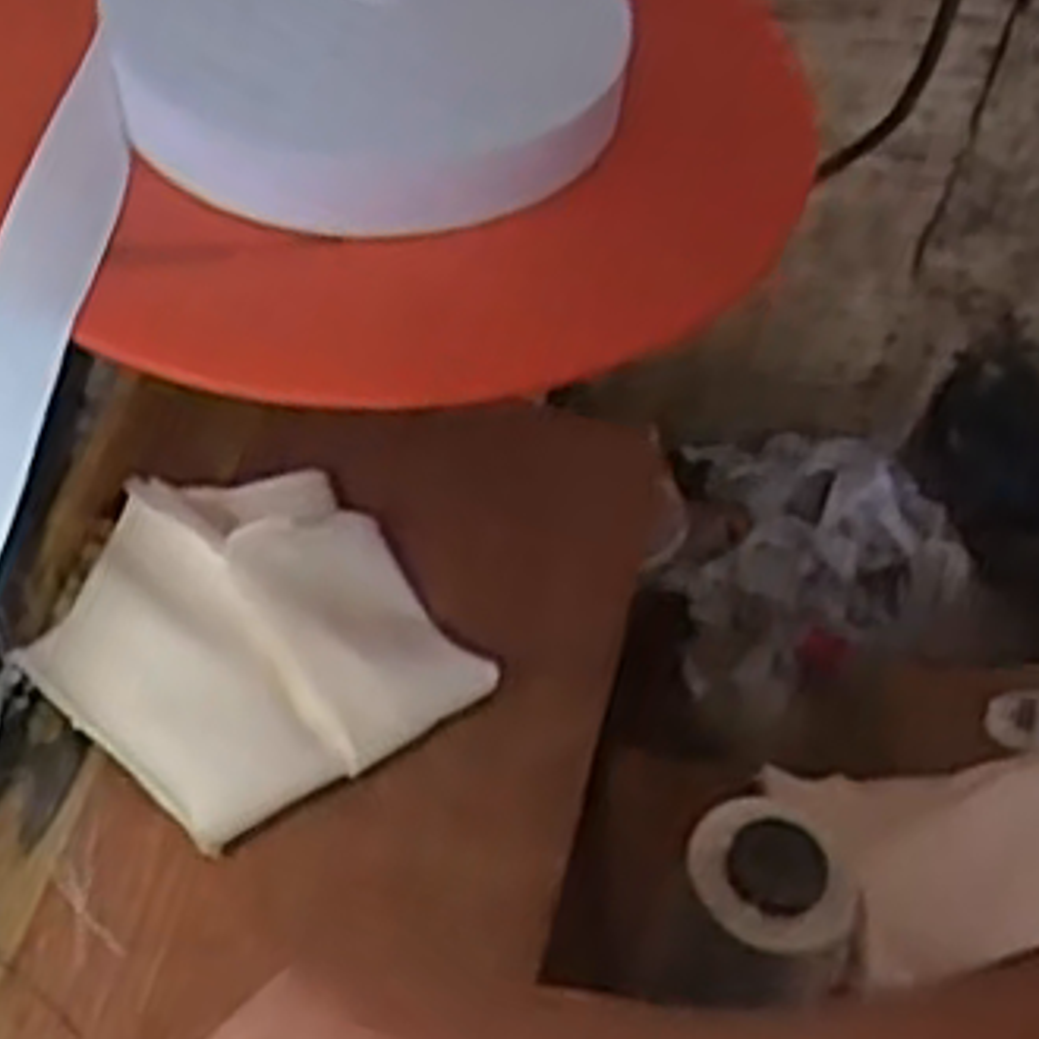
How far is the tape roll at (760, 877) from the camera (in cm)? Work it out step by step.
Endpoints: (686, 877), (853, 877)
Real size ≈ 5.7 cm
Size in pixels = 853 - 686 = 167 px
Focal length ≈ 1820 px
Distance from the camera = focal length * real size / size in pixels = 1820 * 5.7 / 167 = 62.1 cm
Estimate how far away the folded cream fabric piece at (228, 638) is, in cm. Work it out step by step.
Endpoints: (129, 484), (389, 759)
Real size ≈ 9.4 cm
Size in pixels = sqrt((389 - 129)^2 + (759 - 484)^2) = 378 px
Distance from the camera = focal length * real size / size in pixels = 1820 * 9.4 / 378 = 45.3 cm
